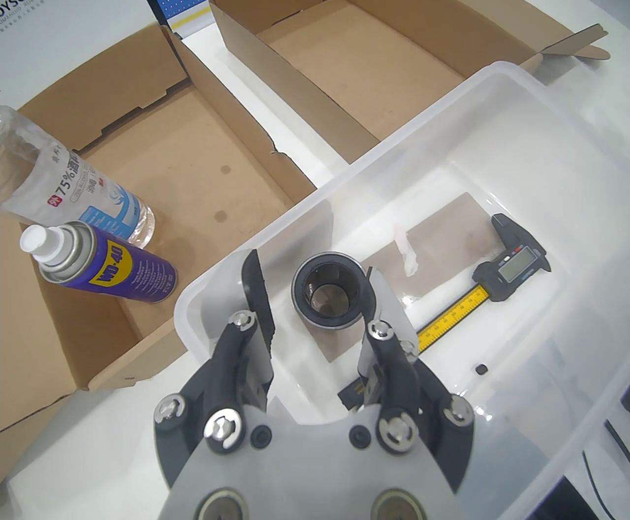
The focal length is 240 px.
Input: How much is the distance from the caliper near x=511, y=269 to the black bearing near x=327, y=293 in centimeters? Roughly is fine.
Output: 16
Input: How much is the distance from the spot at x=58, y=131 to the spot at x=276, y=228 in centimeters? Roughly is fine.
Output: 33
Input: How much is the distance from the spot at x=495, y=373 to the spot at x=304, y=10 in centimeters? Roughly is fine.
Output: 53
Input: How much is the distance from the spot at x=146, y=319 to the spot at x=141, y=41 in centimeters? Roughly is fine.
Output: 31
Input: From the camera's point of view, is the spot at x=129, y=494 more than 8 centimeters away? (yes/no)
Output: Yes
Input: Find the distance between the caliper near x=511, y=269 and the camera. Answer in centimeters. Roughly is fine.
Output: 20
Input: Can you tell how far the black bearing near x=327, y=293 is from the camera in centimeters? Roughly is fine.
Output: 22
Input: How far into the scene is the spot at x=304, y=10, counting from the camera in centimeters? Roughly is fine.
Output: 33
